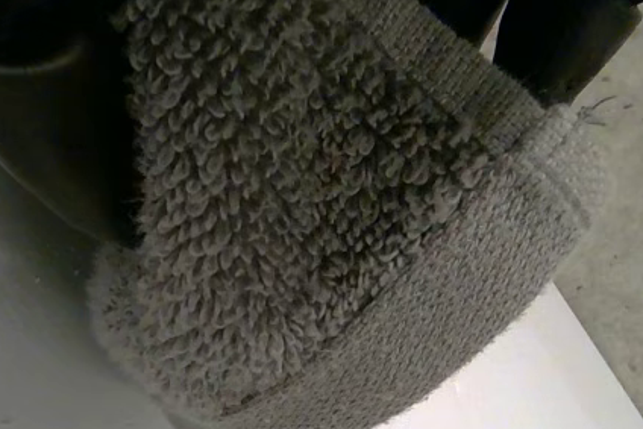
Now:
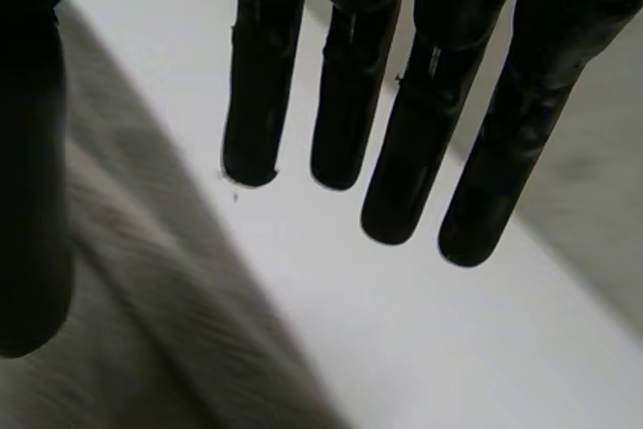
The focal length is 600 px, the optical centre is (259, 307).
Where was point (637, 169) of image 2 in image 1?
[576, 113]
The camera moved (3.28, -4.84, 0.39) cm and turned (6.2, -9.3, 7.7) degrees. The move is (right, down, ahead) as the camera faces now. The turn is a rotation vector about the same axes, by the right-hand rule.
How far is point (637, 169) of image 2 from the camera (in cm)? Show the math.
Match in image 1: (576, 113)
Lens distortion: small
With the camera's turn undone = (576, 113) rotated by (-6.2, 9.3, -7.7) degrees = (671, 117)
Shift in y = 117 - 169 = -52 px
Pixels from centre = 117 - 307 = -190 px
Depth = (focal length · move down - pixels from centre · move ahead) / shift = (600 · (-4.84) - (-190) · 0.39) / (-52) = (-2904 - (-74.1)) / (-52) = -2829.9 / (-52) = 54.4 cm
